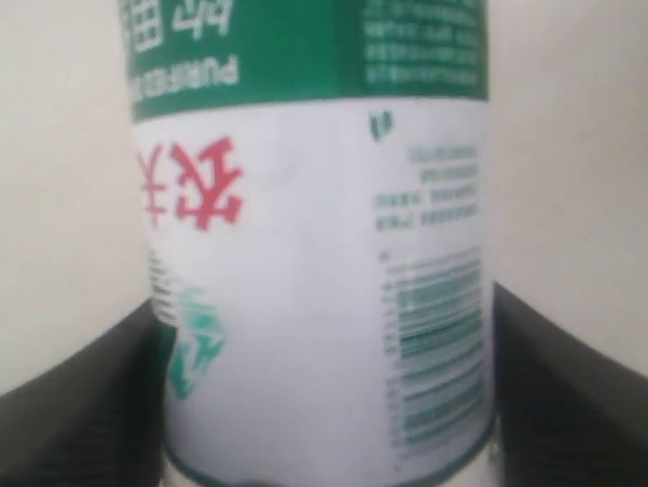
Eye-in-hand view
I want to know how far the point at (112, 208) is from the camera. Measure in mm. 264
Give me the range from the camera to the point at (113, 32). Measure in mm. 258
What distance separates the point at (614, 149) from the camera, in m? 0.243
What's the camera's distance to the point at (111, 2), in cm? 25.6
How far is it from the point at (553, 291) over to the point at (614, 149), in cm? 7.0
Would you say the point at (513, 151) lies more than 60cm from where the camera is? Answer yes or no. No
